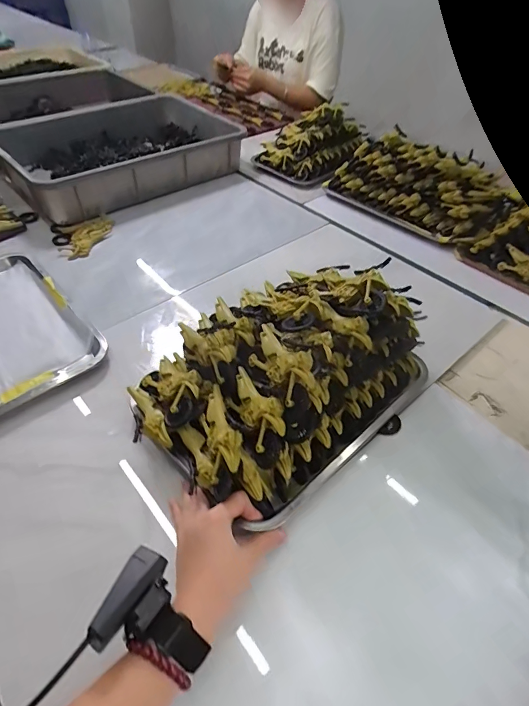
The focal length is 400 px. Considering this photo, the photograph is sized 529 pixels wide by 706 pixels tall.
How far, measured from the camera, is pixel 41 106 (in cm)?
106.6

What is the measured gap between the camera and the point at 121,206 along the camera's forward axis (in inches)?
33.92

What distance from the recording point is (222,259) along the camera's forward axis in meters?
0.79

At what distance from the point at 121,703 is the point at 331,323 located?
1.248 ft

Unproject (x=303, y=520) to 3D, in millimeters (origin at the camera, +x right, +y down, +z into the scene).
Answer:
(44, 186, 446)

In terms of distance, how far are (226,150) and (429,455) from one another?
2.690 feet

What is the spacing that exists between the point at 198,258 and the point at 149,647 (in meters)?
0.62

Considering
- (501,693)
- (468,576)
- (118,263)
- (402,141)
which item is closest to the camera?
(501,693)

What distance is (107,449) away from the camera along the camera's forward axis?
0.47 metres

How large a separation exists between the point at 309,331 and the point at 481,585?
1.016 ft

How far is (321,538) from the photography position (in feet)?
1.45

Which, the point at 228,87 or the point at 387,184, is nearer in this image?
the point at 387,184

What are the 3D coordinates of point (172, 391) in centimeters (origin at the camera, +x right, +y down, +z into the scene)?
(-10.8, 4.5, 47.0)

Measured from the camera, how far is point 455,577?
411mm

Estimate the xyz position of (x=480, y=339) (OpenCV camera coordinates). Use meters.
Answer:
(0.341, -0.022, 0.634)

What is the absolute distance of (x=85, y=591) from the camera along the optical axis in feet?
1.35

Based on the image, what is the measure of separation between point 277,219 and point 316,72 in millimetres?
801

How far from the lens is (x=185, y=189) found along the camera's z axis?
940 mm

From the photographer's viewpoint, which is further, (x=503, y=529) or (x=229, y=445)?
(x=503, y=529)

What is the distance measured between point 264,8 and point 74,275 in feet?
4.32

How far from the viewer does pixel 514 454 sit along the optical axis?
1.601 feet

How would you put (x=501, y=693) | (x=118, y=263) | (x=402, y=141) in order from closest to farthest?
(x=501, y=693)
(x=118, y=263)
(x=402, y=141)
